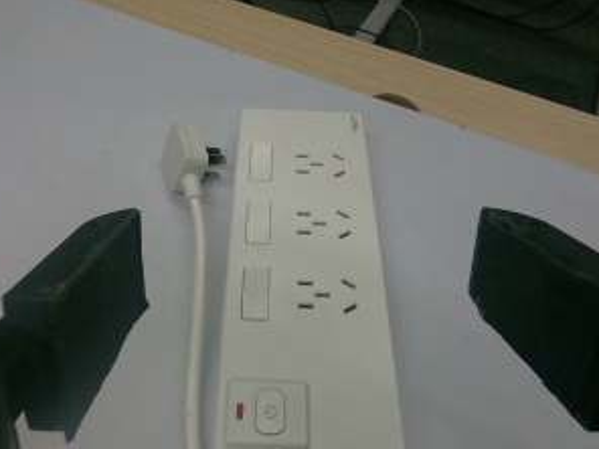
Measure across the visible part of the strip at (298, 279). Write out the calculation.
Actual size ≈ 8.3 cm
Edges: (227, 279), (383, 279)
Size in the image = 383 − 227 = 156 px
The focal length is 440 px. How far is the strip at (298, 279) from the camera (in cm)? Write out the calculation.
Depth = focal length × actual size ÷ size in the image = 440 × 8.3 ÷ 156 = 23.4 cm
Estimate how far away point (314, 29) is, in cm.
43.7
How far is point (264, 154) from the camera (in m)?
0.284
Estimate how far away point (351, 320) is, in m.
0.223
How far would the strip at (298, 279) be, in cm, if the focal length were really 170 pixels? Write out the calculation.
Depth = focal length × actual size ÷ size in the image = 170 × 8.3 ÷ 156 = 9.0 cm
